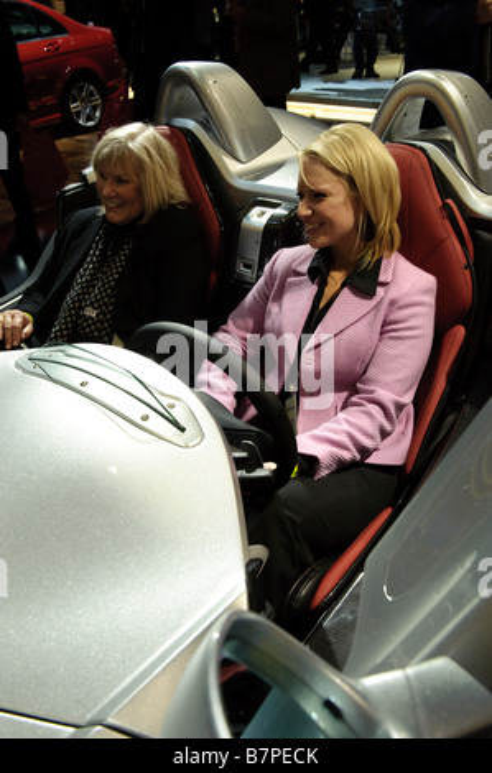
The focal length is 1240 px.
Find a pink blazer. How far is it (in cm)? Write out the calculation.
Position in the image: (338, 357)
Opposite edges: (252, 290), (412, 415)
Apparent span = √((412 − 252)² + (415 − 290)²) = 203 px
Physical span ≈ 38.3 cm
Depth = focal length × physical span ÷ apparent span = 1240 × 38.3 ÷ 203 = 234.0 cm
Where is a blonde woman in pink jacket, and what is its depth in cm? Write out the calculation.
Position in the image: (336, 352)
Opposite edges: (280, 612), (359, 125)
Apparent span = √((359 − 280)² + (612 − 125)²) = 493 px
Physical span ≈ 92.9 cm
Depth = focal length × physical span ÷ apparent span = 1240 × 92.9 ÷ 493 = 233.7 cm
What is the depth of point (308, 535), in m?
2.17
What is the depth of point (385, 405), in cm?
227.0
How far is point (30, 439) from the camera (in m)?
1.87
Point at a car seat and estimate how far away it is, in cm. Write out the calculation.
Position in the image: (441, 374)
Opposite edges: (326, 607), (428, 160)
Apparent span = √((428 − 326)² + (607 − 160)²) = 458 px
Physical span ≈ 87.8 cm
Depth = focal length × physical span ÷ apparent span = 1240 × 87.8 ÷ 458 = 237.7 cm
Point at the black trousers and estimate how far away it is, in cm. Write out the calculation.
Position in the image: (316, 520)
Opposite edges: (260, 574), (394, 466)
Apparent span = √((394 − 260)² + (574 − 466)²) = 172 px
Physical span ≈ 30.3 cm
Depth = focal length × physical span ÷ apparent span = 1240 × 30.3 ÷ 172 = 218.4 cm
